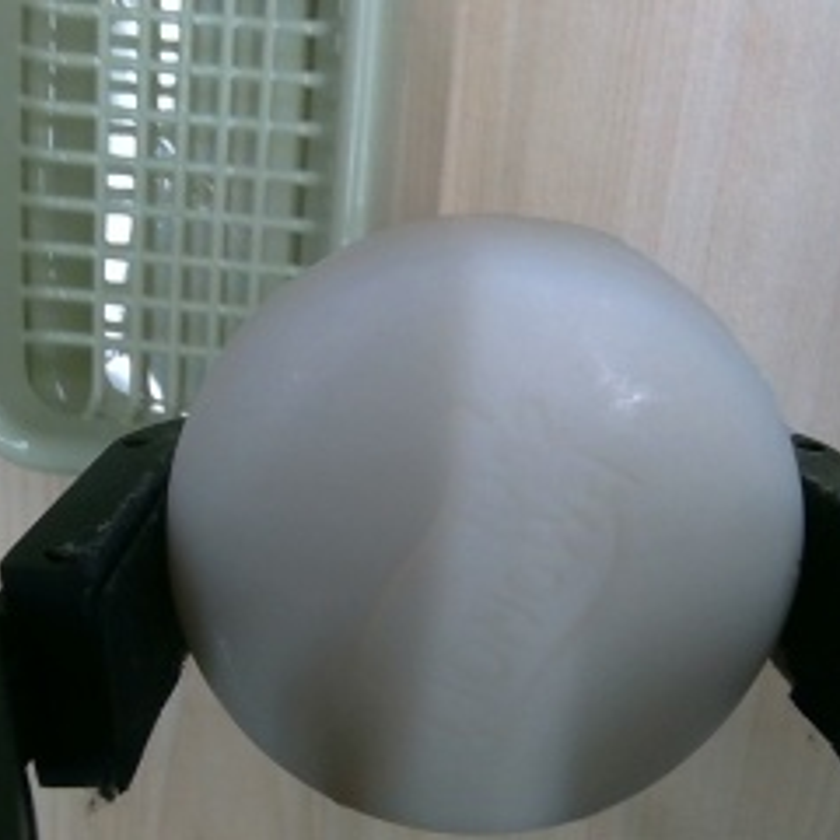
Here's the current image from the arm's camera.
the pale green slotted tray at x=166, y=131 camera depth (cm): 16.3
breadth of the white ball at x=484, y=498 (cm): 6.3
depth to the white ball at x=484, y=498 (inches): 2.7
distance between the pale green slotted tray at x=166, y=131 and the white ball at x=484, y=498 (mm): 130
